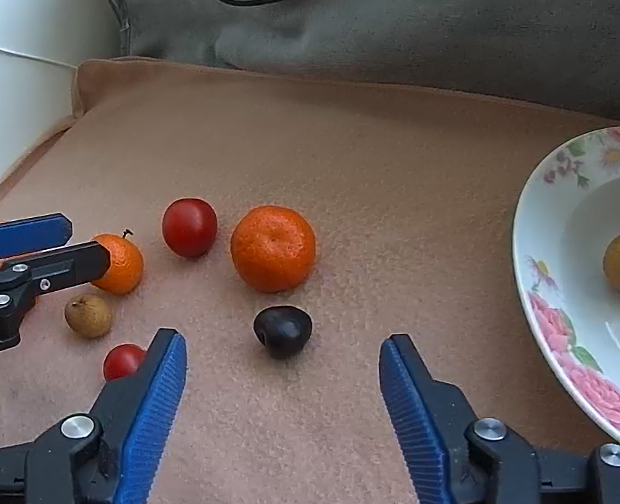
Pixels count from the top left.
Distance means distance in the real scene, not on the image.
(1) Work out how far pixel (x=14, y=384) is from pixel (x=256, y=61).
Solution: I'd say 288 mm.
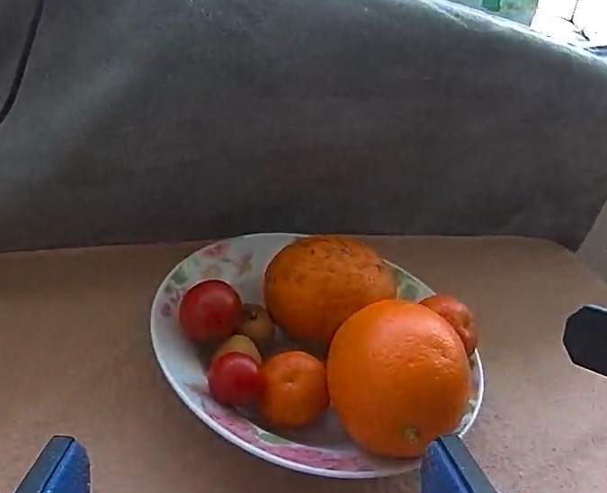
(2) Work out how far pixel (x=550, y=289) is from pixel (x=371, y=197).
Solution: I'd say 178 mm.
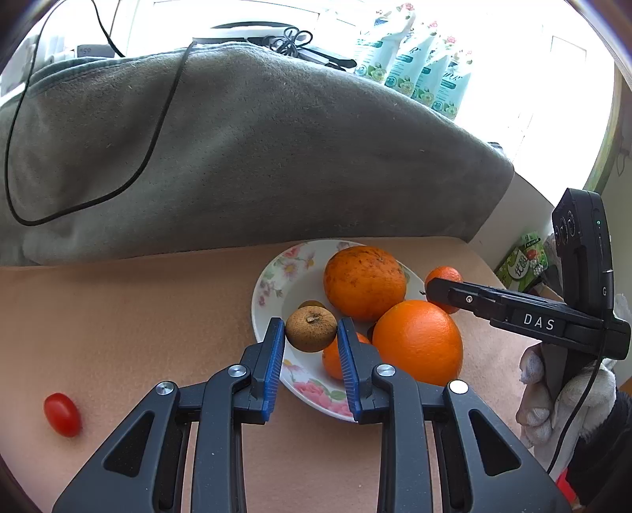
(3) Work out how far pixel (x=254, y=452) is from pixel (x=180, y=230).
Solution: I'd say 175 mm.
